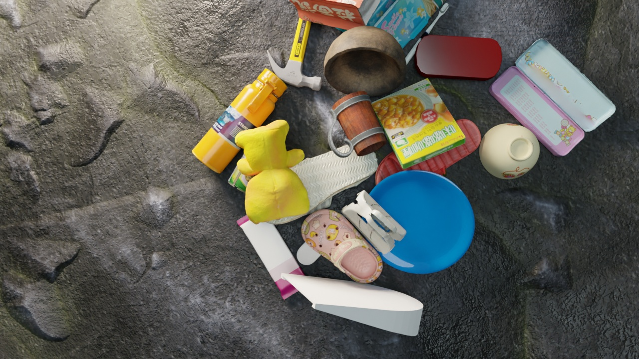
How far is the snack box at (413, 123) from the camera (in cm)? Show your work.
Edges: (403, 88), (435, 156)
Actual size parallel to the image plane ≈ 15.2 cm
Size in pixels = √((435 − 403)² + (156 − 88)²) = 75 px
Focal length ≈ 460 px
Distance from the camera = focal length × actual size ÷ size in pixels = 460 × 15.2 ÷ 75 = 93.2 cm
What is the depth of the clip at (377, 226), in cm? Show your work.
Edges: (347, 205), (392, 249)
Actual size parallel to the image plane ≈ 12.3 cm
Size in pixels = √((392 − 347)² + (249 − 205)²) = 63 px
Distance from the camera = focal length × actual size ÷ size in pixels = 460 × 12.3 ÷ 63 = 89.8 cm
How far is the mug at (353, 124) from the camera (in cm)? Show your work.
Edges: (358, 91), (358, 155)
Actual size parallel to the image plane ≈ 13.1 cm
Size in pixels = 155 − 91 = 64 px
Distance from the camera = focal length × actual size ÷ size in pixels = 460 × 13.1 ÷ 64 = 94.2 cm
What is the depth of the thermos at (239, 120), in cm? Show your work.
Edges: (277, 76), (204, 164)
Actual size parallel to the image plane ≈ 23.8 cm
Size in pixels = √((277 − 204)² + (164 − 76)²) = 114 px
Distance from the camera = focal length × actual size ÷ size in pixels = 460 × 23.8 ÷ 114 = 96.0 cm
